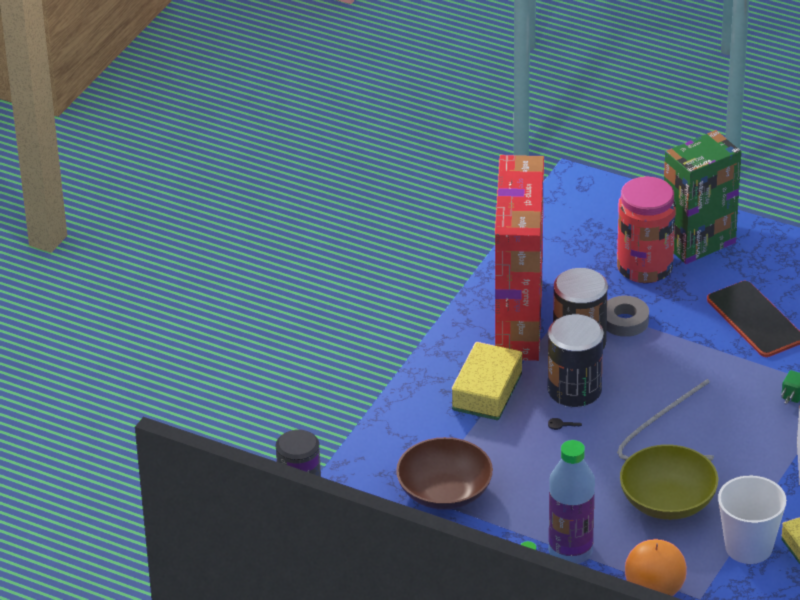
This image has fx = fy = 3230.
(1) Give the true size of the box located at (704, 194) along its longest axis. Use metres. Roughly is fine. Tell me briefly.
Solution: Roughly 0.2 metres at its longest.
